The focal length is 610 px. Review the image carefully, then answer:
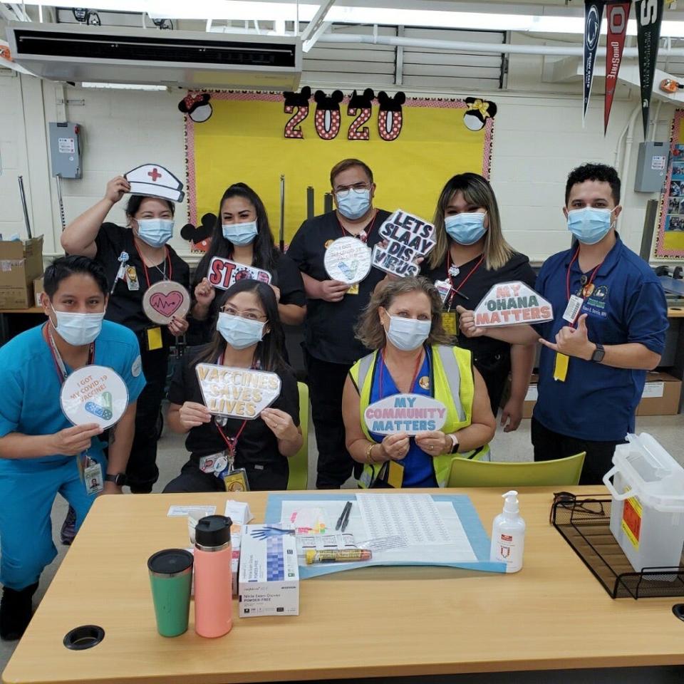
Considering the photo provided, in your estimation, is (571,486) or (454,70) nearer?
(571,486)

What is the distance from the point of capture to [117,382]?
80.7 inches

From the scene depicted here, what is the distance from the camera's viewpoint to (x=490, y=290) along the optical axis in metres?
2.50

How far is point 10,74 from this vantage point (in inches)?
199

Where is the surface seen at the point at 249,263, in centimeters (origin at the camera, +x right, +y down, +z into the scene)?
(-46, -39, 306)

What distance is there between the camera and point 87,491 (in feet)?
7.50

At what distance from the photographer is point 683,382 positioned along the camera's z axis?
16.7ft

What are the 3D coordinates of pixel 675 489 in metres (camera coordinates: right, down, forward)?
(0.78, 0.35, 1.44)

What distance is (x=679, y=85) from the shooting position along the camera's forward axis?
5.20 meters

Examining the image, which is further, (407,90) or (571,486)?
(407,90)

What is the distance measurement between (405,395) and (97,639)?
3.66ft

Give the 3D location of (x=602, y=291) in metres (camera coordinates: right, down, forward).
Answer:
(0.99, -0.19, 2.33)

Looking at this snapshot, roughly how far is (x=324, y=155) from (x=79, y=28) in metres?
2.61

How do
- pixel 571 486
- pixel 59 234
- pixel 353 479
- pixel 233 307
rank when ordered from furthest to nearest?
pixel 59 234 → pixel 353 479 → pixel 233 307 → pixel 571 486

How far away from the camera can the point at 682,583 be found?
147 cm

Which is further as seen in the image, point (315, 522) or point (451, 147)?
point (451, 147)

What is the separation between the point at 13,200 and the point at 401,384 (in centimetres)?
446

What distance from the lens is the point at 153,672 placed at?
3.93 feet

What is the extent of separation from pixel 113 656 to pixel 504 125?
5329 millimetres

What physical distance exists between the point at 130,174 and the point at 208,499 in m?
1.79

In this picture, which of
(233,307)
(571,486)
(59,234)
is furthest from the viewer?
(59,234)

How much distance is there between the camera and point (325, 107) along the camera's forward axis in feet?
17.3

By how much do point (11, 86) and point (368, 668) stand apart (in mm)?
5489
